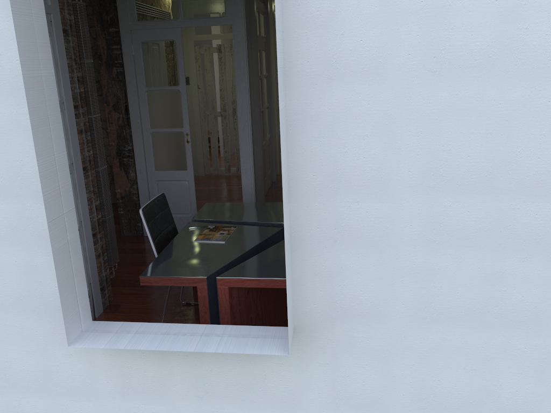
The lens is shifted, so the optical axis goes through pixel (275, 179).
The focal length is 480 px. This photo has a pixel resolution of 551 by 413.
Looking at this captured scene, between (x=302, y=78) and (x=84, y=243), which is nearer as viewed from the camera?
(x=302, y=78)

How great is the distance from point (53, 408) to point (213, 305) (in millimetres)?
942

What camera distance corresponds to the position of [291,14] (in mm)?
1778

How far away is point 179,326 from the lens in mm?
2149

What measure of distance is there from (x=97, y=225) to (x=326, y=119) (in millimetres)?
2419

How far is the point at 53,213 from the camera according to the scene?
1935 millimetres

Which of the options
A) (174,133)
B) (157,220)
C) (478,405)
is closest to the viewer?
(478,405)

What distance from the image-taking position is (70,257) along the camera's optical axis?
2.05m

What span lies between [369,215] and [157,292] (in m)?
2.57

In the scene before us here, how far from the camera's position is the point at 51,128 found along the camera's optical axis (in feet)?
6.33

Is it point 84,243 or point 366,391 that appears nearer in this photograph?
point 366,391

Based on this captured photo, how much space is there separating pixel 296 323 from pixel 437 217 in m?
0.76

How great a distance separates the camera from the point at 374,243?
6.43ft

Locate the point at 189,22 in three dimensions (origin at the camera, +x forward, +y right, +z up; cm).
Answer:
(464, -84, 154)

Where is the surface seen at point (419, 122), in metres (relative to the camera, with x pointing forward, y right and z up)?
(1.81, 0.55, 0.22)

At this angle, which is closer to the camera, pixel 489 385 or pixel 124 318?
pixel 489 385

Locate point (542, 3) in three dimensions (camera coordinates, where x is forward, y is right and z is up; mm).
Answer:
(1663, 933, 616)

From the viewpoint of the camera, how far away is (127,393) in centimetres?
230

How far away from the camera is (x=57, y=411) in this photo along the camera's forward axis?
239 centimetres

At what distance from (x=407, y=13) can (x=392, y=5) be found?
0.19ft

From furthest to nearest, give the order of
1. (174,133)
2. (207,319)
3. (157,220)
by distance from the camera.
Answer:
(174,133) → (157,220) → (207,319)

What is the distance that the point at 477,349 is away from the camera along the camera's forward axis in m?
2.02

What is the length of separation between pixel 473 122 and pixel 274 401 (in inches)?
59.5
